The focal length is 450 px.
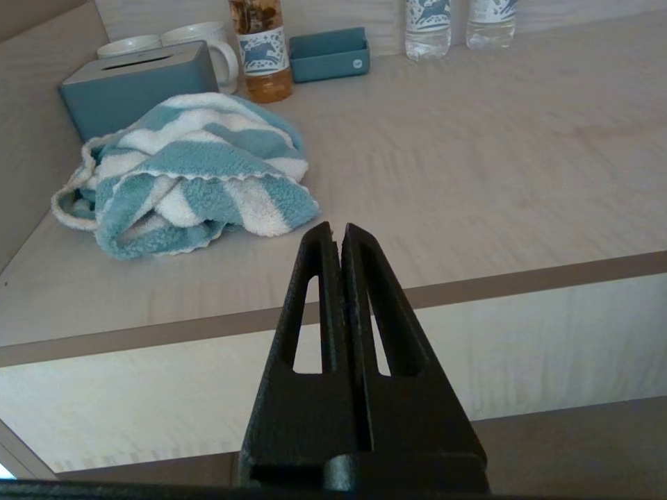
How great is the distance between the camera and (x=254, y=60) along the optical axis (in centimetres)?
57.3

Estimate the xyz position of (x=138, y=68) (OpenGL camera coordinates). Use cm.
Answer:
(-21.9, 20.4, -49.2)

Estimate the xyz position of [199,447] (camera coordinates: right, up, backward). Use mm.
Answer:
(-110, -162, -361)

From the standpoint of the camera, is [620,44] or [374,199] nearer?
[374,199]

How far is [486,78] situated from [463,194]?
27.8cm

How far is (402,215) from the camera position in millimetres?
362

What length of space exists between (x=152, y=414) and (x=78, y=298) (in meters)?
0.10

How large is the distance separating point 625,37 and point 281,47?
0.46m

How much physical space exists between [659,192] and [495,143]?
0.14 meters

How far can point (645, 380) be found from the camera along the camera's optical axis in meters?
0.36

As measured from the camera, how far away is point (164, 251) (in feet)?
1.17

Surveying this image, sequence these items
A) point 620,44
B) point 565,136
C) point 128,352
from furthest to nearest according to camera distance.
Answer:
point 620,44, point 565,136, point 128,352

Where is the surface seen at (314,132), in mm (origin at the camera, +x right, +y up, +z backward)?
(-22, 133, -513)

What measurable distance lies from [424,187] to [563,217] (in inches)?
4.20

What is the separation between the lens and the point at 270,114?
41.4 cm

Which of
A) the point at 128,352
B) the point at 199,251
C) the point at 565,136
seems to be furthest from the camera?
the point at 565,136

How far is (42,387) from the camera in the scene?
0.994ft

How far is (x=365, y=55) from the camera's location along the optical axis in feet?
2.05

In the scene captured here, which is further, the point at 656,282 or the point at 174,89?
the point at 174,89

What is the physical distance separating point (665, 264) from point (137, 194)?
36.1 cm

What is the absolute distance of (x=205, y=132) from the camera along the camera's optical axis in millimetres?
348

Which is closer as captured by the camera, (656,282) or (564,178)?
(656,282)

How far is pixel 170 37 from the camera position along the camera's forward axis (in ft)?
2.03
